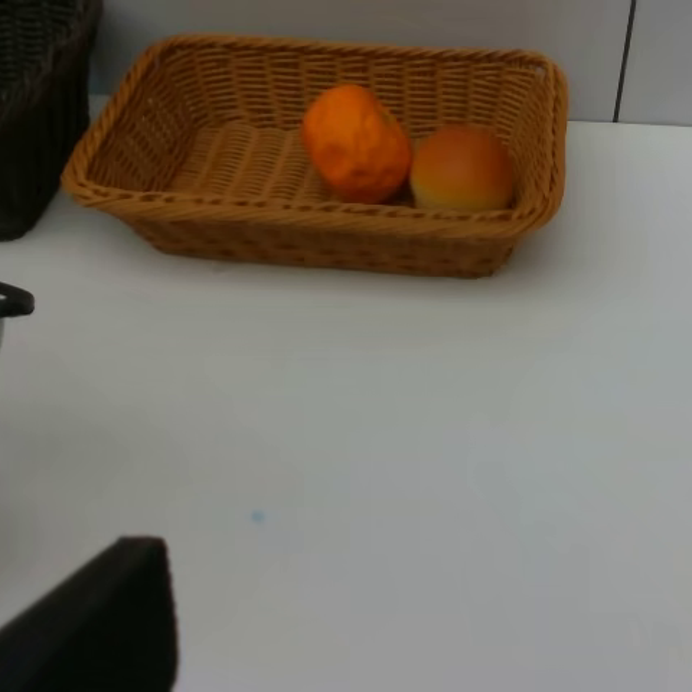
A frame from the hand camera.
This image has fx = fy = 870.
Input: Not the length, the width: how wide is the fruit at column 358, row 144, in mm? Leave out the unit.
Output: 70
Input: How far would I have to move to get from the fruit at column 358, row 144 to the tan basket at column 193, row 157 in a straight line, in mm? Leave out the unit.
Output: 140
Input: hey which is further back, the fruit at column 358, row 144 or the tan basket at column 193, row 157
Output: tan basket
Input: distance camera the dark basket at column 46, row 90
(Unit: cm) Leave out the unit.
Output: 50.5
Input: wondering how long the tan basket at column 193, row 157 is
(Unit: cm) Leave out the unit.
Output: 27.3
